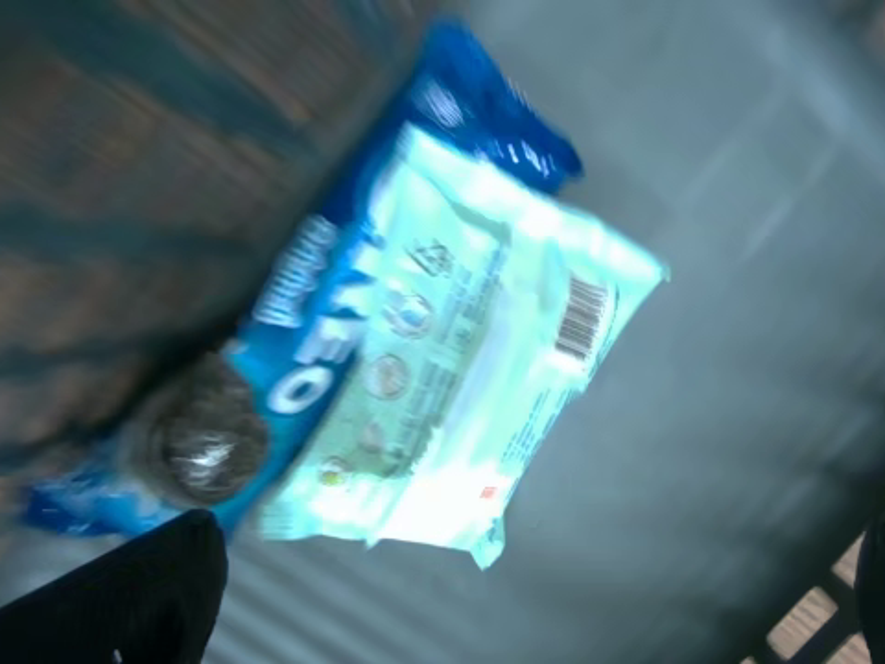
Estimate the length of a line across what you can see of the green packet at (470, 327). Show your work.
Physical size ≈ 12.6 cm
Edges: (363, 539), (538, 194)
Size in pixels = sqrt((538 - 363)^2 + (539 - 194)^2) = 387 px
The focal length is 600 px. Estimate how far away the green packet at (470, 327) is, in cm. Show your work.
Depth = focal length * physical size / size in pixels = 600 * 12.6 / 387 = 19.5 cm
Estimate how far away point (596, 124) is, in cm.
20.9
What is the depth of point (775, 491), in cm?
23.6
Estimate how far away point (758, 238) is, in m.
0.223
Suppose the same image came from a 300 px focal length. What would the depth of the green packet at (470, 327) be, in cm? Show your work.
Depth = focal length * physical size / size in pixels = 300 * 12.6 / 387 = 9.8 cm
